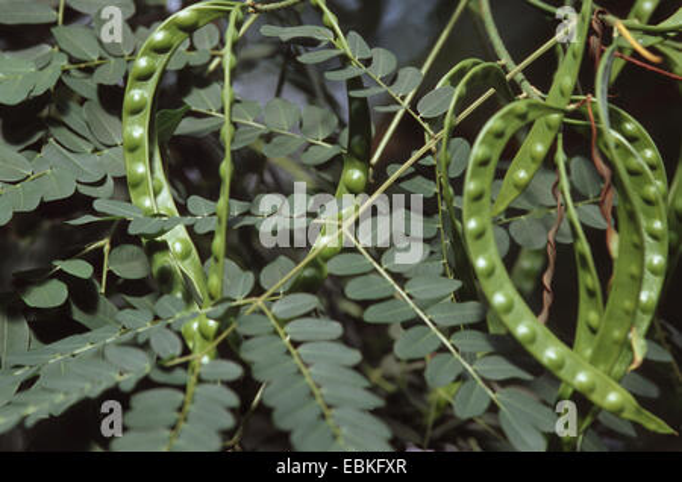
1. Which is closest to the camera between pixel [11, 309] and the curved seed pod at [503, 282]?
the curved seed pod at [503, 282]
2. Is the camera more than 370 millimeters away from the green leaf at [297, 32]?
yes
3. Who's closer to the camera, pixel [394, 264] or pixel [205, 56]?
pixel [394, 264]
